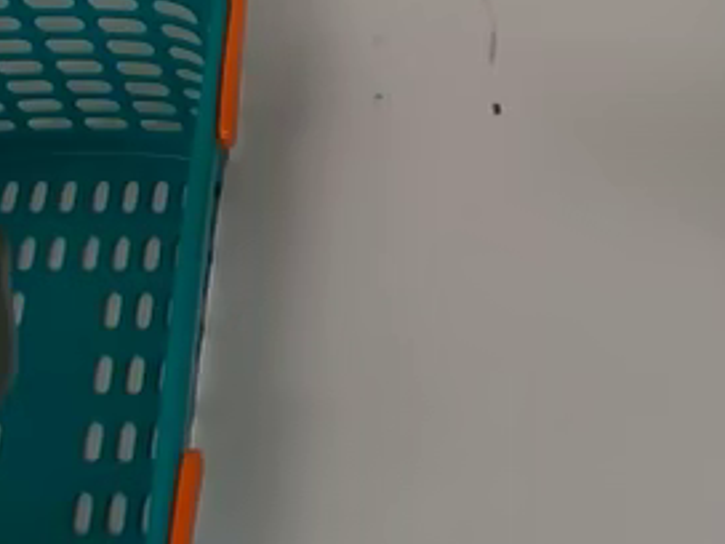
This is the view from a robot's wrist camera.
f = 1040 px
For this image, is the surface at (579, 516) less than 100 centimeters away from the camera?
Yes
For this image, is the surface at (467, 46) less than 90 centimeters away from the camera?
Yes
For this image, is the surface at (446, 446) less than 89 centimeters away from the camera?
Yes
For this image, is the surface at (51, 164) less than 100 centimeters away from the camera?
Yes
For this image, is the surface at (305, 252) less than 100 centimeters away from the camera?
Yes
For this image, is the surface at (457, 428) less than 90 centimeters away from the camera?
Yes
